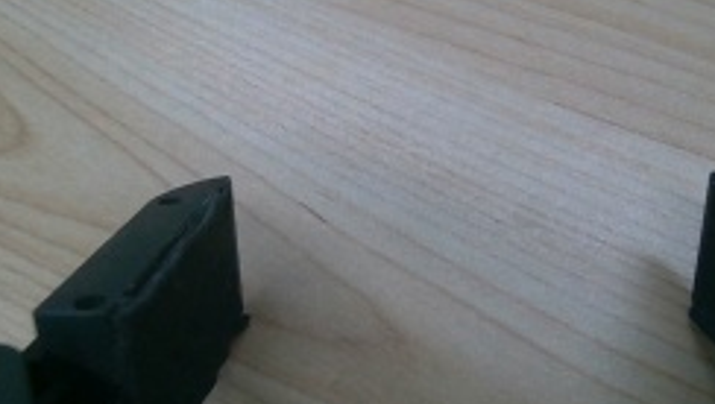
1. Looking at this photo, what's the depth of pixel (x=279, y=71)?
a: 13.0 centimetres
b: 27.1 centimetres
a
2. Compared with pixel (x=646, y=51), is pixel (x=640, y=332) farther from the camera?
a: No
b: Yes
a
3. Pick the nearer of pixel (x=189, y=229) and pixel (x=593, y=256).
a: pixel (x=189, y=229)
b: pixel (x=593, y=256)
a
4. Quick one: depth of pixel (x=33, y=127)?
a: 24.4 centimetres
b: 12.9 centimetres
c: 46.4 centimetres
b
5. Pixel (x=24, y=95) — depth?
a: 13.2 centimetres
b: 8.4 centimetres
a
